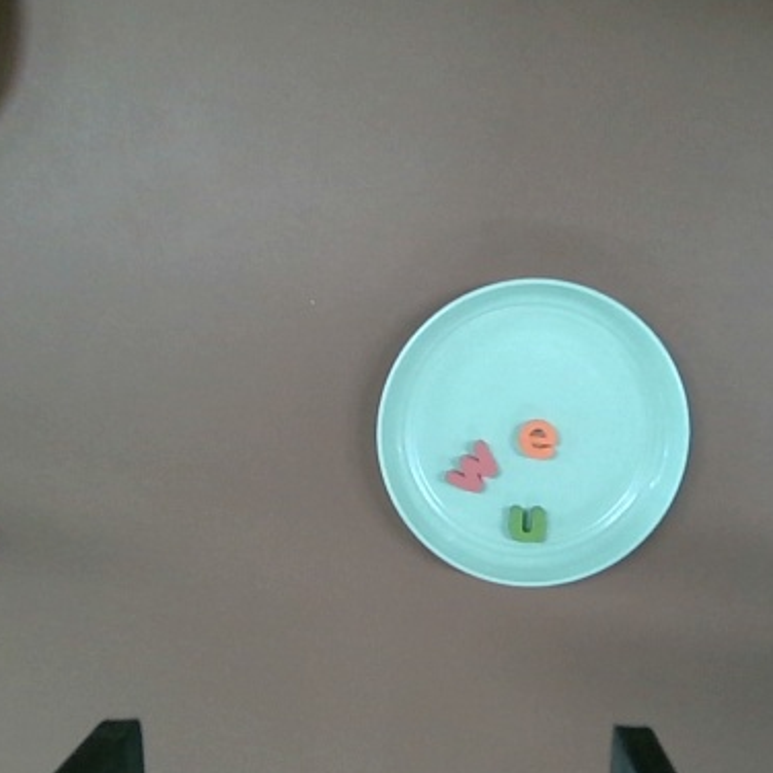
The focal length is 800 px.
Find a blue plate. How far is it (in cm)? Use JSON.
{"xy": [521, 352], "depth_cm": 52.0}
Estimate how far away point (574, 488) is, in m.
0.533
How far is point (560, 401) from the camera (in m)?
0.524
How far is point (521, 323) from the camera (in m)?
0.515
